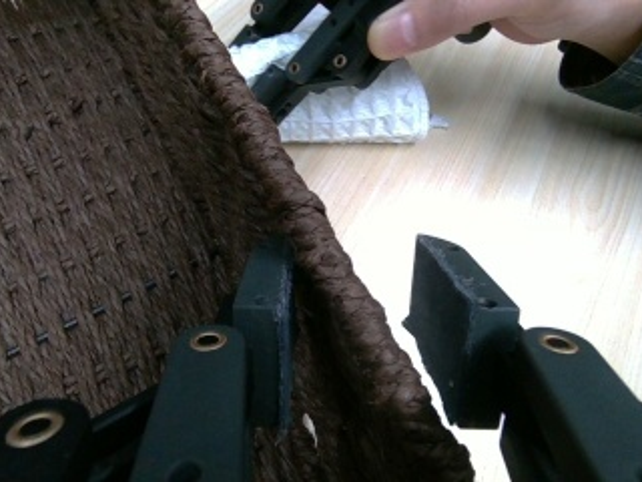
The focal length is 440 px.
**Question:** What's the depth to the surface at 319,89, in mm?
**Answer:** about 191 mm

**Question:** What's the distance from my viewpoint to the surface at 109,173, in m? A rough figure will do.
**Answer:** about 0.20 m

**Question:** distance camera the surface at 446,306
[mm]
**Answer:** about 84 mm

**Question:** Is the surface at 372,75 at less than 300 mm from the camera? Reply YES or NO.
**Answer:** YES

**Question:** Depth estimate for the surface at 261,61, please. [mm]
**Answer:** about 192 mm

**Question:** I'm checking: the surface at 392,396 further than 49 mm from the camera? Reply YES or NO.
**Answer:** YES

